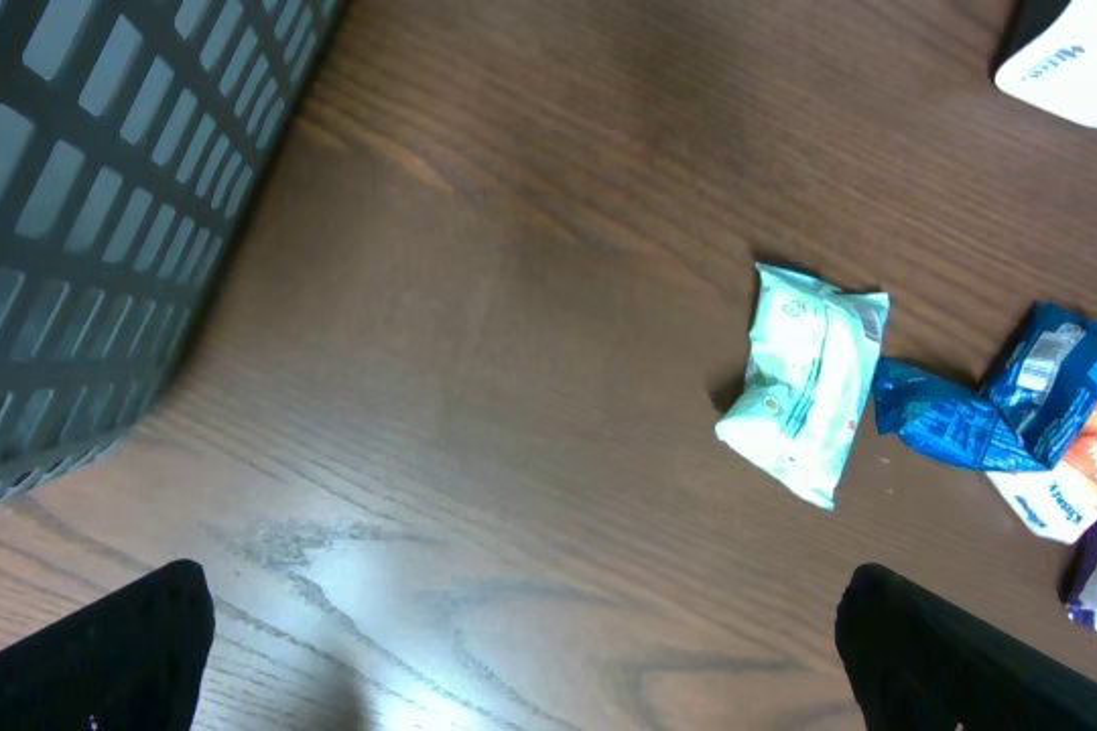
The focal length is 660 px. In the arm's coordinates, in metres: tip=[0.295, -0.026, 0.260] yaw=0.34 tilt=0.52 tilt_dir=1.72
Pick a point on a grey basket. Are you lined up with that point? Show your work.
Grey basket: at (76, 118)
Spot straight below the gripper: (465, 451)
Gap right in the picture ≈ -0.111 m
Gap up in the picture ≈ 0.103 m
Picture right, in the arm's axes = (cos(yaw), sin(yaw)) = (cos(0.34), sin(0.34)) = (0.943, 0.333)
Picture up, in the arm's axes = (-sin(yaw), cos(yaw)) = (-0.333, 0.943)
Move = gap right × picture right + gap up × picture up = -0.111 × (0.943, 0.333) + 0.103 × (-0.333, 0.943) = (-0.139, 0.060) m
Target = tip + move = (0.295, -0.026) + (-0.139, 0.060) = (0.156, 0.034) m
Distance to move = √((-0.139)² + 0.060²) = 0.151 m
Lined up (within 0.02 m)? 0.151 ≥ 0.02, so no
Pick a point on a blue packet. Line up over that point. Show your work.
Blue packet: at (1069, 364)
Spot straight below the gripper: (465, 451)
Gap right in the picture ≈ 0.324 m
Gap up in the picture ≈ 0.051 m
Picture right, in the arm's axes = (cos(yaw), sin(yaw)) = (cos(0.34), sin(0.34)) = (0.943, 0.333)
Picture up, in the arm's axes = (-sin(yaw), cos(yaw)) = (-0.333, 0.943)
Move = gap right × picture right + gap up × picture up = 0.324 × (0.943, 0.333) + 0.051 × (-0.333, 0.943) = (0.289, 0.156) m
Target = tip + move = (0.295, -0.026) + (0.289, 0.156) = (0.584, 0.130) m
Distance to move = √(0.289² + 0.156²) = 0.328 m
Lined up before moving (within 0.02 m)? 0.328 ≥ 0.02, so no
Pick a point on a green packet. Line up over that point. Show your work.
Green packet: at (789, 425)
Spot straight below the gripper: (465, 451)
Gap right in the picture ≈ 0.166 m
Gap up in the picture ≈ 0.017 m
Picture right, in the arm's axes = (cos(yaw), sin(yaw)) = (cos(0.34), sin(0.34)) = (0.943, 0.333)
Picture up, in the arm's axes = (-sin(yaw), cos(yaw)) = (-0.333, 0.943)
Move = gap right × picture right + gap up × picture up = 0.166 × (0.943, 0.333) + 0.017 × (-0.333, 0.943) = (0.151, 0.071) m
Target = tip + move = (0.295, -0.026) + (0.151, 0.071) = (0.446, 0.045) m
Distance to move = √(0.151² + 0.071²) = 0.167 m
Lined up before moving (within 0.02 m)? 0.167 ≥ 0.02, so no
